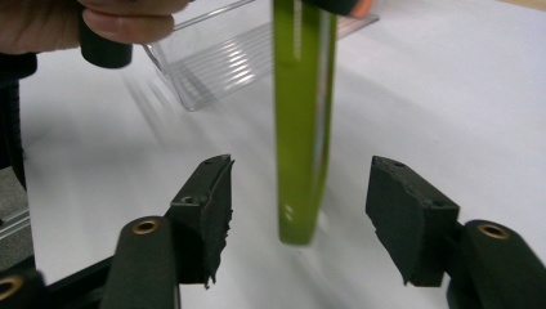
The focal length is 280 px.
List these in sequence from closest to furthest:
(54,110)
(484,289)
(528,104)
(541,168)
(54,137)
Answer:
(484,289), (541,168), (528,104), (54,137), (54,110)

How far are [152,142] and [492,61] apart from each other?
12.15 inches

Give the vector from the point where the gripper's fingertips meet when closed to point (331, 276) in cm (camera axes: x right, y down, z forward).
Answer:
(2.2, 5.8, 3.6)

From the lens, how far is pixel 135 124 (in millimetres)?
256

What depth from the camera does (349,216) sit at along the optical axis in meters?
0.169

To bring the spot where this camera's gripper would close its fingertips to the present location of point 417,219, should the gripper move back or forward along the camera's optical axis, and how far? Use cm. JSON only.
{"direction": "back", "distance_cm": 4.1}

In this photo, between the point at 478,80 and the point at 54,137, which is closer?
the point at 478,80

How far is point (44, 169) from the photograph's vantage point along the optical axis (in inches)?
9.24

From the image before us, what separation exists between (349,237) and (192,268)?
0.112m

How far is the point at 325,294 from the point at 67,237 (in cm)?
17.2

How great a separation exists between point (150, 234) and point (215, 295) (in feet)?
0.339

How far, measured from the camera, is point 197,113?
0.833 feet

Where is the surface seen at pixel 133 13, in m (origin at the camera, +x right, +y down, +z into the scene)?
(-0.067, -0.068, 0.134)

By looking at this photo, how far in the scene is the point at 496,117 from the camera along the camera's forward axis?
206 millimetres

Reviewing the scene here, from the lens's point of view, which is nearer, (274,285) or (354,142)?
(274,285)

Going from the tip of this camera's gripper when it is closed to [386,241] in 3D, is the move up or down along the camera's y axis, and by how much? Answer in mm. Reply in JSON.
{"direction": "down", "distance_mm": 21}

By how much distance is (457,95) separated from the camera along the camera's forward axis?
226 millimetres

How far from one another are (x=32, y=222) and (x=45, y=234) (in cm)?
2.0

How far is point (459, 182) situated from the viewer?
0.175 metres

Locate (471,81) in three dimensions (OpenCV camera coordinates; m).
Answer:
(0.169, -0.062, 0.235)

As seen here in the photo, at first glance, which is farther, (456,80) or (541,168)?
(456,80)

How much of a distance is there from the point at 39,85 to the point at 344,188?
14.71 inches

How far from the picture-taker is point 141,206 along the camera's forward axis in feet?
0.640

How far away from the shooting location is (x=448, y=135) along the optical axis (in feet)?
0.657

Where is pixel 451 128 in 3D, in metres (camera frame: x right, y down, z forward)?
(0.131, -0.019, 0.204)

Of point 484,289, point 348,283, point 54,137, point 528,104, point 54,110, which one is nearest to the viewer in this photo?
point 484,289

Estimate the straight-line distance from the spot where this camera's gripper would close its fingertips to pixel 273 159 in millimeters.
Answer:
95
